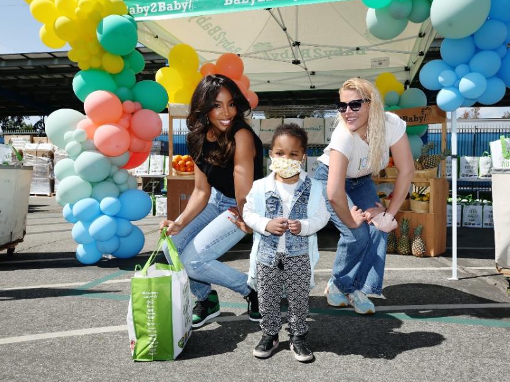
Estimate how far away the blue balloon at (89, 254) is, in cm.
513.7
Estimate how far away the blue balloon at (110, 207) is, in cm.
507.4
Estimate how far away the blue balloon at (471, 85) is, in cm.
419.1
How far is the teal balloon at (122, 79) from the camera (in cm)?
535.9
